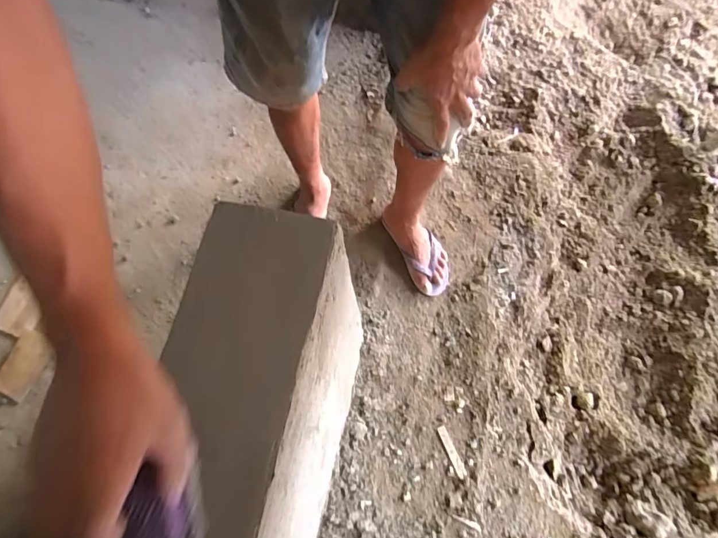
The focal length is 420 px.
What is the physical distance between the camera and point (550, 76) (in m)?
1.308

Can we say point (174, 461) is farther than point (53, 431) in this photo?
Yes

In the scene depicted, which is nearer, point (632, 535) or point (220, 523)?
point (220, 523)

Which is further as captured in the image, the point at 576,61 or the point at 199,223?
the point at 576,61

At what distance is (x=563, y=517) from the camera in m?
0.950

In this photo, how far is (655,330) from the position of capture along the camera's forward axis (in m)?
1.114

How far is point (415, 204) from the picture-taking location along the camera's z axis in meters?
0.943

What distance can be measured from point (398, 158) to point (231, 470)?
66.0cm

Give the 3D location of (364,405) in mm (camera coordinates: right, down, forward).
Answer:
(13, 322, 992)

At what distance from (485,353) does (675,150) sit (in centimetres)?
83.9

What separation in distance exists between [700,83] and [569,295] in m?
0.815

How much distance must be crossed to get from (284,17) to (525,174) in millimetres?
797

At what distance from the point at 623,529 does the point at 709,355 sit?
0.483 m

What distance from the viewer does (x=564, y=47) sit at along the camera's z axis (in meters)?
1.357

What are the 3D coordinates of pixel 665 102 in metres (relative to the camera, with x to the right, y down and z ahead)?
(0.918, -0.499, 1.243)

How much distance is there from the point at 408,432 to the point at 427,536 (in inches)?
8.57

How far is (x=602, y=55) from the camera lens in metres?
1.369

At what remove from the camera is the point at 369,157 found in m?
1.201

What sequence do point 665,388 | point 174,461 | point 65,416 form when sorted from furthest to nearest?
point 665,388, point 174,461, point 65,416

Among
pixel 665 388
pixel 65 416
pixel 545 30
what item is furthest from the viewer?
pixel 545 30

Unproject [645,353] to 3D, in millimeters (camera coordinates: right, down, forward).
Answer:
(761, 225, 1107)

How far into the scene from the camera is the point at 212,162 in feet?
4.069

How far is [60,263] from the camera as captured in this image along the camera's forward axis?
265 mm
